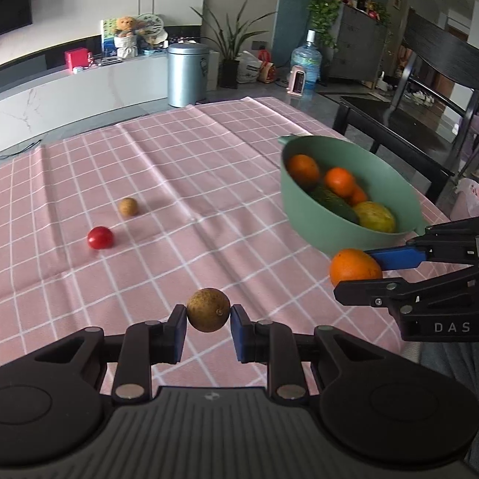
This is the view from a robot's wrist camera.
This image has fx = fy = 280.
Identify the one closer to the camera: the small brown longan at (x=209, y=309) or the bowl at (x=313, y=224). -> The small brown longan, it seems.
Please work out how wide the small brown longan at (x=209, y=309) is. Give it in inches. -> It measures about 0.9in.
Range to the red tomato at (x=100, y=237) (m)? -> Roughly 0.292m from the viewpoint.
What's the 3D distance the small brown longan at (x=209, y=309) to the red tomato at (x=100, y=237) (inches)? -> Roughly 7.8in.
